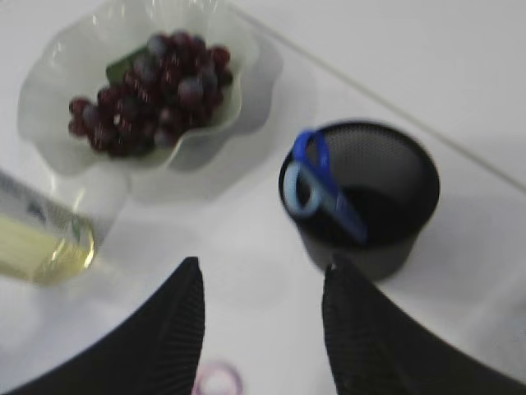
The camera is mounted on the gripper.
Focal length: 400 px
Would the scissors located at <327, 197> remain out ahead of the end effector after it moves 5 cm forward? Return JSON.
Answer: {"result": true}
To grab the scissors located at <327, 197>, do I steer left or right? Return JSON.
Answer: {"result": "right"}
